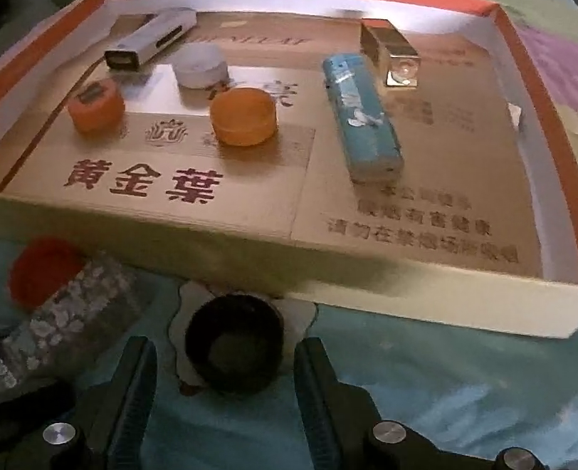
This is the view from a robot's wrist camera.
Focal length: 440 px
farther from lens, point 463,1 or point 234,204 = point 463,1
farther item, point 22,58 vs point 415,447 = point 22,58
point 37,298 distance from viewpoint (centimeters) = 14.3
